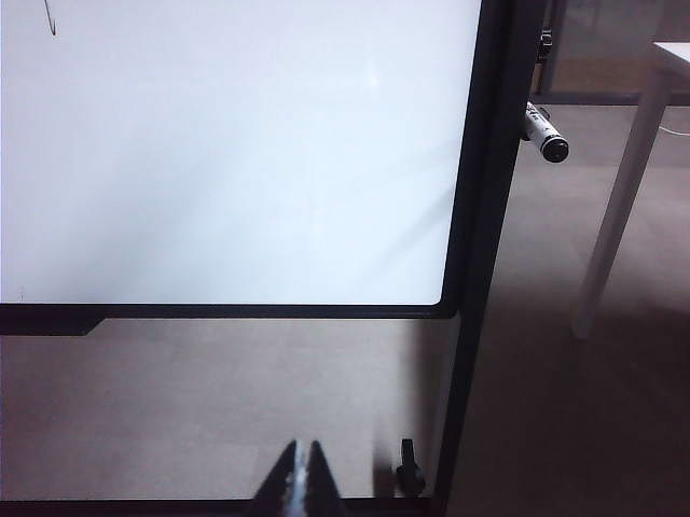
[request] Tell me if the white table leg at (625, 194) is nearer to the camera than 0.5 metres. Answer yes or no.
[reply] no
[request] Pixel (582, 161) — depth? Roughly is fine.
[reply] Its depth is about 2.4 metres.
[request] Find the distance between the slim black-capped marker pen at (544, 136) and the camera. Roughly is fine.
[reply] It's 0.3 metres away.
